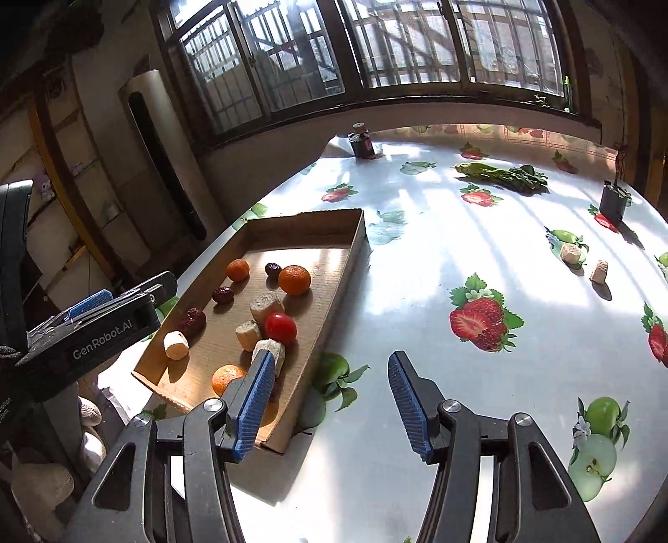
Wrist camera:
What's the distance from my viewpoint to the spot at pixel column 414, row 172? Reply in plain English.
=> Depth: 0.471 m.
The spot at pixel column 489, row 369 is how far from the spot at pixel column 232, row 159? Reply in plain English.
=> Around 1.914 m.
So which is further, the spot at pixel column 414, row 498 or the spot at pixel column 212, row 167? Reply in plain English.
=> The spot at pixel column 212, row 167 is deeper.
Identify the one closer to the camera: the spot at pixel column 232, row 159 or the spot at pixel column 451, row 423. Reply in plain English.
=> The spot at pixel column 451, row 423 sits closer.
